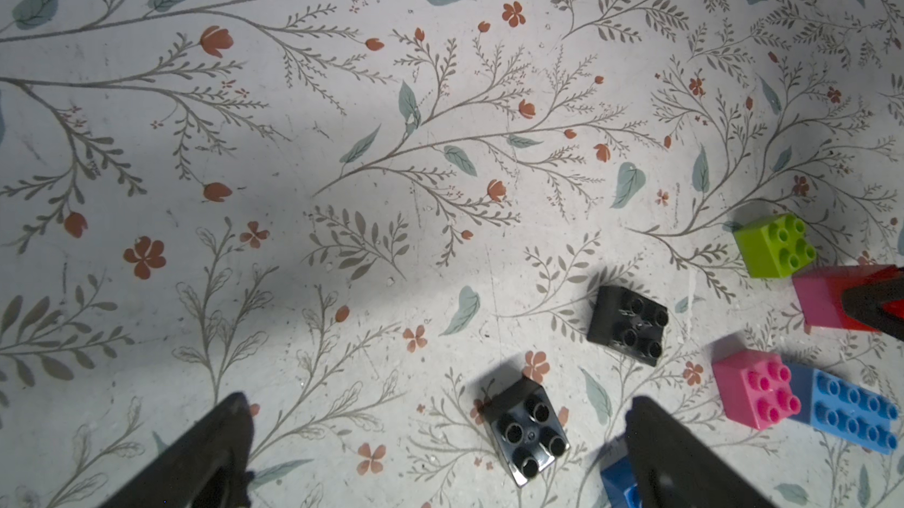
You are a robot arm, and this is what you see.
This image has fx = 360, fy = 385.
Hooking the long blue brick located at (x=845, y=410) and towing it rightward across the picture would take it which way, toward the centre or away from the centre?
away from the centre
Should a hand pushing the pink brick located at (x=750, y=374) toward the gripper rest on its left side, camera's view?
no
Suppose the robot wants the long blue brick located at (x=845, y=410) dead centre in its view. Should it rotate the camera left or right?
right
